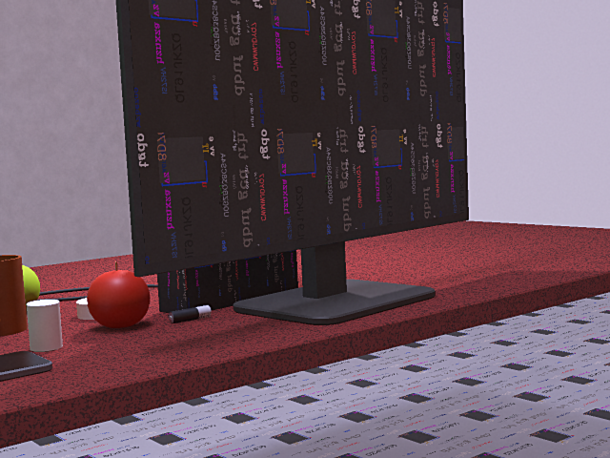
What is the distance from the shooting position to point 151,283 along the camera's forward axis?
1.316 m

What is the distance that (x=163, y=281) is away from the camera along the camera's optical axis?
1.075 meters

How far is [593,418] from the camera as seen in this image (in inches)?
96.45

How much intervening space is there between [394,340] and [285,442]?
148.5cm

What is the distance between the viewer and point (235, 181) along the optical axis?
95.7cm

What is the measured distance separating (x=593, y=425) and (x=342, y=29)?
1.711m

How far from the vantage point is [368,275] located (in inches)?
51.21

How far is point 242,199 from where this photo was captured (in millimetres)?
965

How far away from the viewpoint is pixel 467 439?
91.70 inches

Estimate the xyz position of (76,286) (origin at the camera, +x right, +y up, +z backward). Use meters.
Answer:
(-0.347, -0.088, -1.322)

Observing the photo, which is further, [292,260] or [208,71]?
[292,260]

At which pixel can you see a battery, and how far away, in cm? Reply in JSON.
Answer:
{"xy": [190, 314], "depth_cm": 101.7}

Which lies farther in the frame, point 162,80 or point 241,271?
point 241,271

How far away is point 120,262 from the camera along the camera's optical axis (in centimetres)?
157.6

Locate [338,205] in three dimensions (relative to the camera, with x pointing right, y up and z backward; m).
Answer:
(0.042, 0.029, -1.079)

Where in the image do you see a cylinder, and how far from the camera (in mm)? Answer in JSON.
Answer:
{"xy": [44, 325], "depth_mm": 896}

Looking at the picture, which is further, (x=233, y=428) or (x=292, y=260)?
(x=233, y=428)

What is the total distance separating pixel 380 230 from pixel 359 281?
0.282ft

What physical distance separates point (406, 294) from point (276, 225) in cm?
19.2
